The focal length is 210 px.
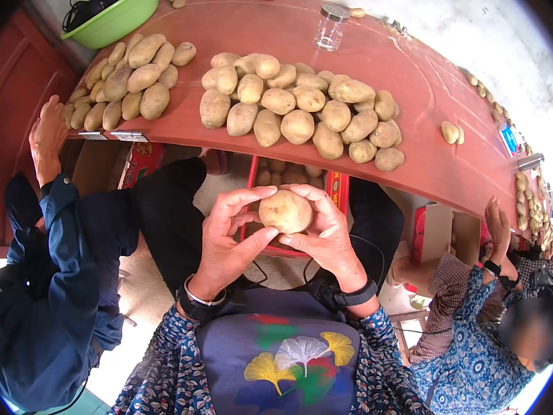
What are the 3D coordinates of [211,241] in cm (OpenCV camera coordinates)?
(-6.9, 3.5, 21.5)

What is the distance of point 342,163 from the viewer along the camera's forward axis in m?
0.416

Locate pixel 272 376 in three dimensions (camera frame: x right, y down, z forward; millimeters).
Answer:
(-3, 181, 175)

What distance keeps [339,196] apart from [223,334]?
1.594ft

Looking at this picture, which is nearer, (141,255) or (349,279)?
(349,279)

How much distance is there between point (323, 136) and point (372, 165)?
133 mm

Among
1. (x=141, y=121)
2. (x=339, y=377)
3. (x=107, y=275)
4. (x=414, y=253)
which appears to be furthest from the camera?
(x=414, y=253)

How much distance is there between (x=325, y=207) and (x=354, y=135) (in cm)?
19.1

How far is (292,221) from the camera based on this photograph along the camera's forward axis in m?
0.236

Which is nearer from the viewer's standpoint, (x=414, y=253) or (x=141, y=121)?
(x=141, y=121)

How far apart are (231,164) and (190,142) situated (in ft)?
1.264

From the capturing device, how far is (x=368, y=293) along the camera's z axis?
10.61 inches

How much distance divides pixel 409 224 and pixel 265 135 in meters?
0.813

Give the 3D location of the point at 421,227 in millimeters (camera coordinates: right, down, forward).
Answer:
(648, 87, 783)

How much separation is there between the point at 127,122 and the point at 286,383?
0.586m

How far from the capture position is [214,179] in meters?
0.784

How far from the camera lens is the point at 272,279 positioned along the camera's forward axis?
30.13 inches

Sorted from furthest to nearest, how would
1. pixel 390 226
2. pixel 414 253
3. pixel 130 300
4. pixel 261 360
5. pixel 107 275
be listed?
pixel 414 253 → pixel 130 300 → pixel 390 226 → pixel 107 275 → pixel 261 360

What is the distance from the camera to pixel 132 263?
730 mm

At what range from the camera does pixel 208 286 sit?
0.232 m

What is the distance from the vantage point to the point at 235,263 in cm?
22.4

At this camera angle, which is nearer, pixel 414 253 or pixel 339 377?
pixel 339 377

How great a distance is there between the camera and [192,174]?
1.893 ft
